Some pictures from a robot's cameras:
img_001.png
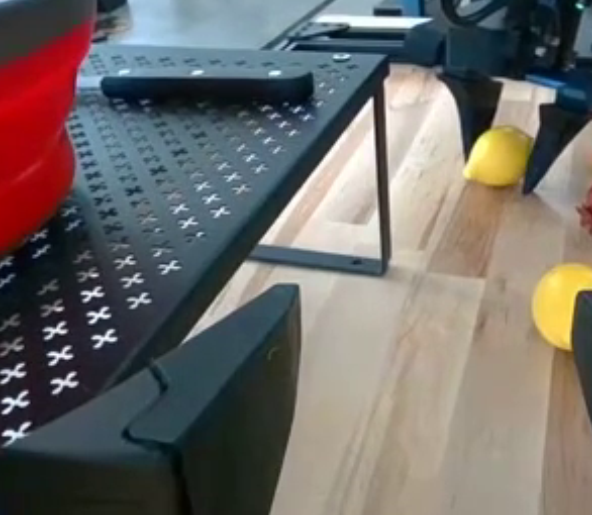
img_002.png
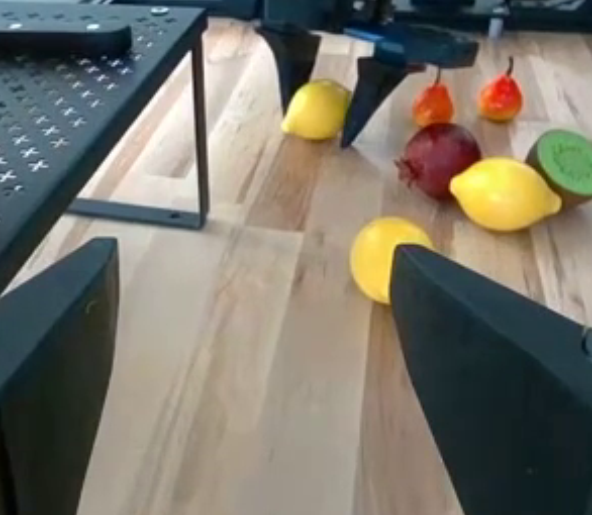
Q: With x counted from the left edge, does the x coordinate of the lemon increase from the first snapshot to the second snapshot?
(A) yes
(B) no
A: (B) no
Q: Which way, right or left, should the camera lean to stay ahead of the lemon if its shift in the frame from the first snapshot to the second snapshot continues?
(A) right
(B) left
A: (B) left
